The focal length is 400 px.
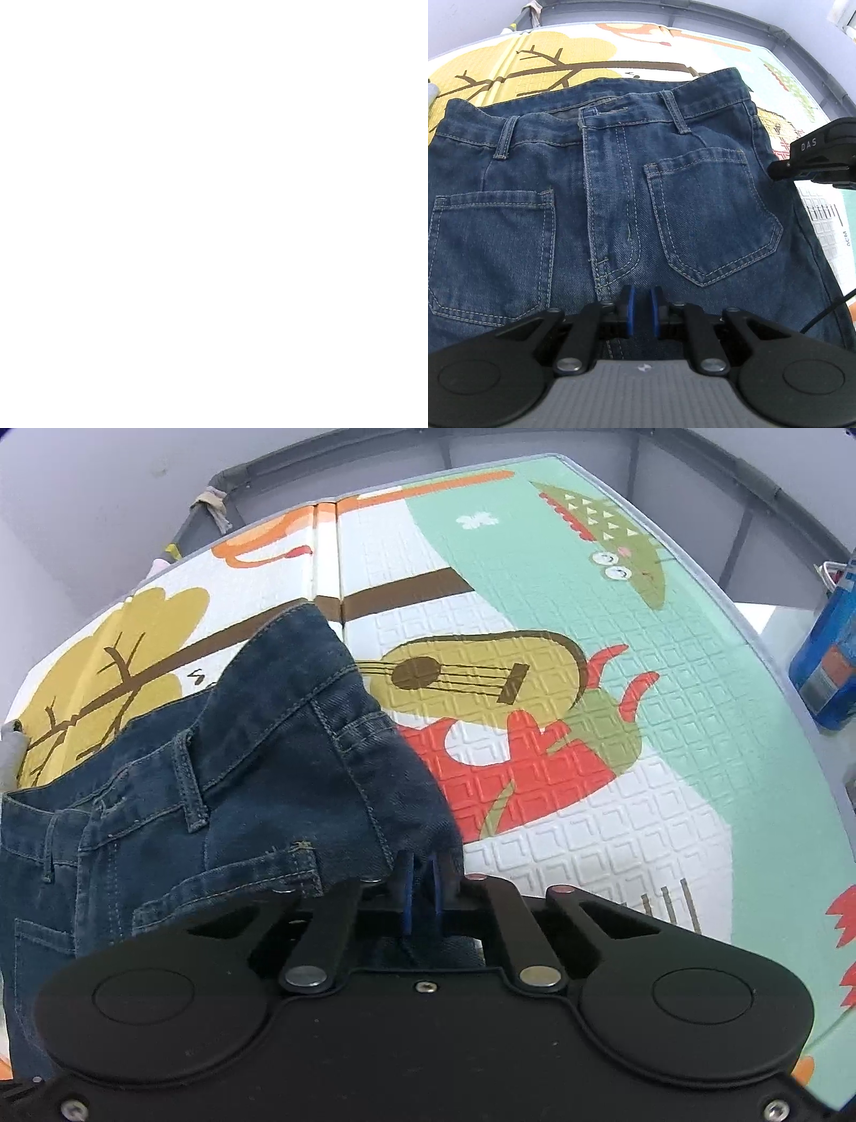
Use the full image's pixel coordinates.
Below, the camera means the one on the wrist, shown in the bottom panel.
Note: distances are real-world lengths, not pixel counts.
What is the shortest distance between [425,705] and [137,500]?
1.550 metres

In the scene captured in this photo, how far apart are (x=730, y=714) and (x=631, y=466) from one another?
4.991 ft

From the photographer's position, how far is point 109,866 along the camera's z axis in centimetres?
17.6

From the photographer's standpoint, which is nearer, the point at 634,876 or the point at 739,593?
the point at 634,876

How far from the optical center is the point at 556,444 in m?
1.007

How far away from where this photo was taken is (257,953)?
6.1 cm

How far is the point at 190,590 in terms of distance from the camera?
0.337m

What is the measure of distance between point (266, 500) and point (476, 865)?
1.445 metres

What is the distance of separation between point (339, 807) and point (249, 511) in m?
1.425

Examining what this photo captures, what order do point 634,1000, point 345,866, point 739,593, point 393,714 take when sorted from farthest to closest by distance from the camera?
1. point 739,593
2. point 393,714
3. point 345,866
4. point 634,1000

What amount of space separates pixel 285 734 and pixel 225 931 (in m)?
0.125

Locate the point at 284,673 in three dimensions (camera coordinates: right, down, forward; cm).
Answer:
(-7.1, -4.6, 18.3)

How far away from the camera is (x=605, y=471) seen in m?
1.104

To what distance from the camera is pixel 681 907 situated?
0.142m

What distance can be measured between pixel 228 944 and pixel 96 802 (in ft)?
0.746

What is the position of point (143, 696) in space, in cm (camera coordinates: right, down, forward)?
(-23.7, -6.0, 26.7)

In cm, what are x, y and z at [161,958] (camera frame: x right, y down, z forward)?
(-4.7, 3.3, 5.2)

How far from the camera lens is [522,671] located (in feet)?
0.693

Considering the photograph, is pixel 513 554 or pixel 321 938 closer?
pixel 321 938

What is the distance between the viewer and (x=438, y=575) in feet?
0.856

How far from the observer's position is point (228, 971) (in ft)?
0.175

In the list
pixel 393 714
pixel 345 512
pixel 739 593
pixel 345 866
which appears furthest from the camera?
pixel 739 593

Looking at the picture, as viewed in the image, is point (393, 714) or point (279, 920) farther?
point (393, 714)
